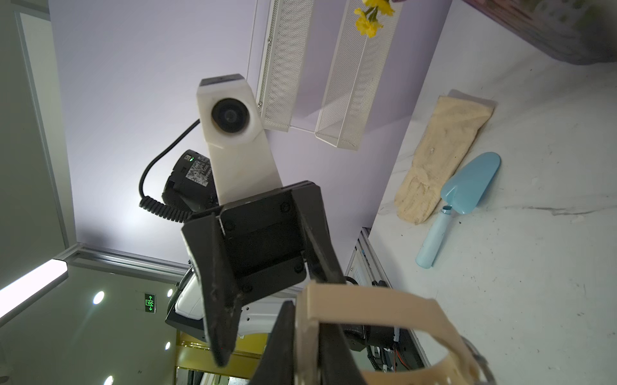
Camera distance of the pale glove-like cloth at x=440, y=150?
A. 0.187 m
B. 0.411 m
B.
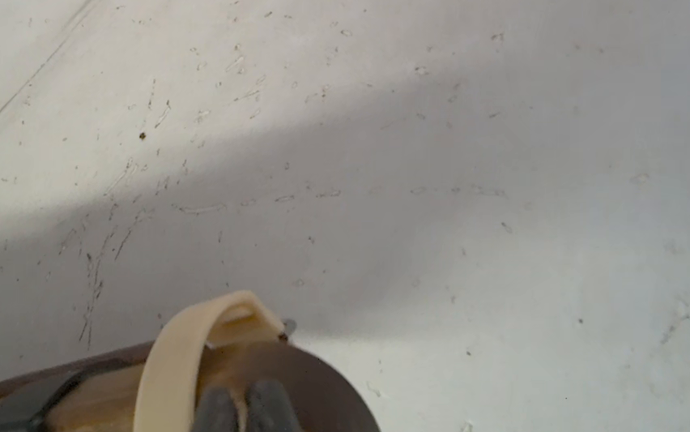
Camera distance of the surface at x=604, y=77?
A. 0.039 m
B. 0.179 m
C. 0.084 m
B.
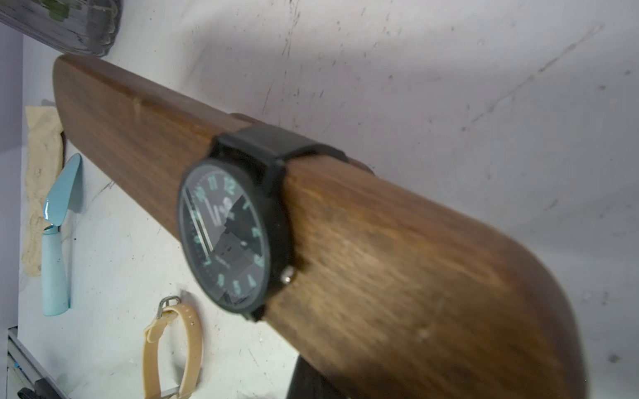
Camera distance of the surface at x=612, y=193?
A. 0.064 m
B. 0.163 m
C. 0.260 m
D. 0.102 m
D.
